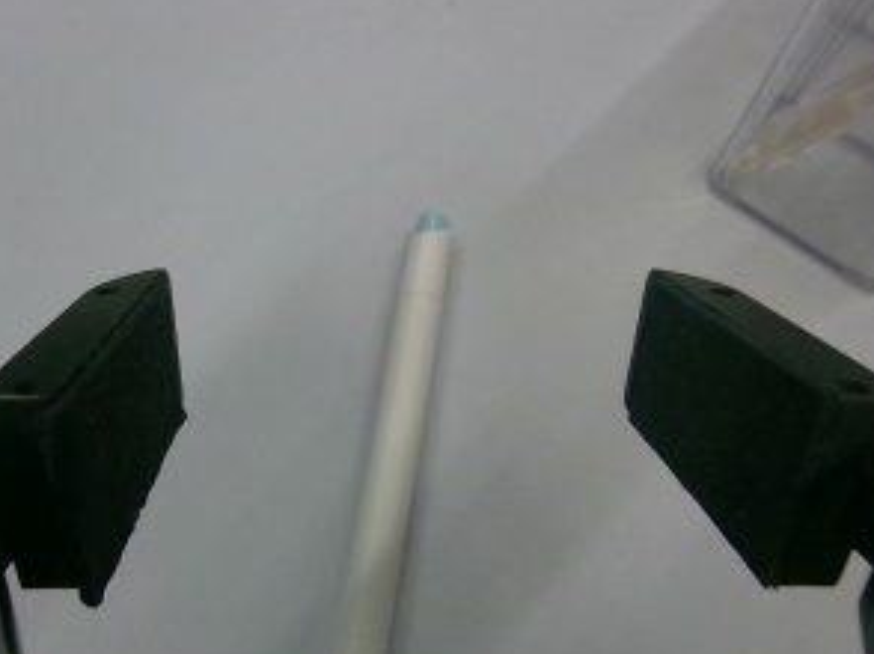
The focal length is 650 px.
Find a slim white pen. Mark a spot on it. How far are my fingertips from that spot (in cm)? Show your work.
Where the fingertips would meet: pixel (388, 311), depth: about 10.8 cm
Slim white pen: pixel (370, 596), depth: about 16.1 cm
Ahead = object depth - fingertip depth = 16.1 - 10.8 = 5.3 cm
Right of the fingertips: about -0.2 cm
Down from the fingertips: about 6.9 cm
Total distance = sqrt(ahead^2 + right^2 + down^2) = sqrt(5.3^2 + (-0.2)^2 + 6.9^2) = 8.7 cm
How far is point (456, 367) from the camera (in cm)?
18.5
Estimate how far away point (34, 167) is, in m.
0.235
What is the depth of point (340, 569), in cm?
16.7
